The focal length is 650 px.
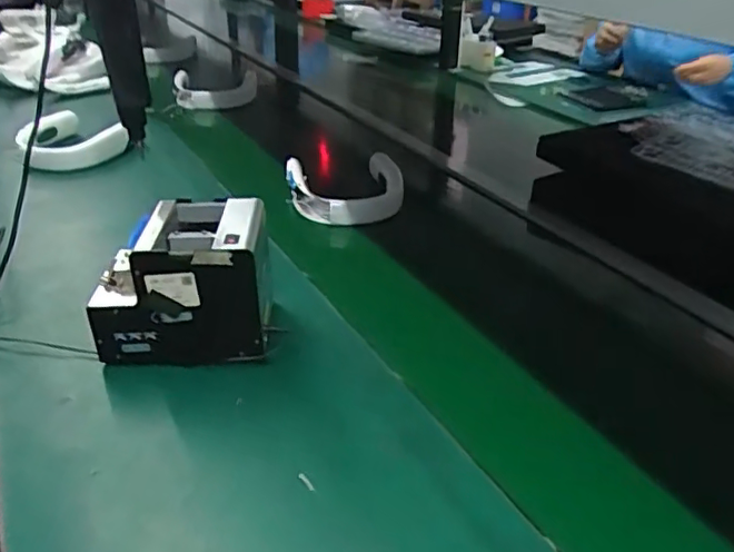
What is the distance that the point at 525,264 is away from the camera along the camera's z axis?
1.301 metres

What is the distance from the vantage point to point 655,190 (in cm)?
107.8

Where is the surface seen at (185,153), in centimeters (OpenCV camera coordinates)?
(-36.4, -24.6, 129.8)

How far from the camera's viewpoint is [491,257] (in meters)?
1.330

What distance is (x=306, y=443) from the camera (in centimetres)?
63.2

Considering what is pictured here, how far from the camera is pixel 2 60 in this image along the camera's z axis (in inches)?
69.24

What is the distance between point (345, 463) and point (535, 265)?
31.48 inches

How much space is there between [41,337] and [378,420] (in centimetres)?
42.3

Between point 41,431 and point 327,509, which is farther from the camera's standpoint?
point 41,431

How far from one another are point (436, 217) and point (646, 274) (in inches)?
20.29

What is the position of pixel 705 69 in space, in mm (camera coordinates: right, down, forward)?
(838, -510, 1604)

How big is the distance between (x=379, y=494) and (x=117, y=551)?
22.5 centimetres

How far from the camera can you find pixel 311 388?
27.59 inches

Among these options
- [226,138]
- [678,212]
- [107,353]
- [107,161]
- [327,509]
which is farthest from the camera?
[226,138]

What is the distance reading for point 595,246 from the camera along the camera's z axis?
3.406ft

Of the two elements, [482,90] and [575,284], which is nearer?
[575,284]

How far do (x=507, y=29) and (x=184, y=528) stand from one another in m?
1.850

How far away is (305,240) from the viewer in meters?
1.112

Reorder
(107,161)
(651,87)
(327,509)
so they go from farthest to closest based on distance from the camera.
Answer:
(651,87), (107,161), (327,509)

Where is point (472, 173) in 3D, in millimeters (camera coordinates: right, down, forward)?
(204, -199, 1257)

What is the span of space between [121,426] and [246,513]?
0.169m

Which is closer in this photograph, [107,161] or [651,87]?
[107,161]

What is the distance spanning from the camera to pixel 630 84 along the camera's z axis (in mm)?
1841
